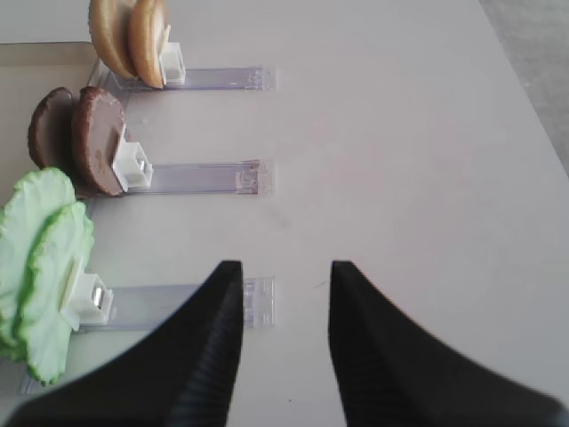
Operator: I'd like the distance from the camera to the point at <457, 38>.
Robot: Roughly 524 millimeters.
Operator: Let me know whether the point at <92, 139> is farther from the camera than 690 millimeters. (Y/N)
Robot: N
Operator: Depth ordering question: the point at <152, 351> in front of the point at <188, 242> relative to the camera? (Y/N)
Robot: Y
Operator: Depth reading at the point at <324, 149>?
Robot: It's about 409 millimeters away.
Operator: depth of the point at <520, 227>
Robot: The depth is 360 millimeters.
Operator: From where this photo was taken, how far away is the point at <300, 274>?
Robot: Roughly 326 millimeters from the viewpoint.
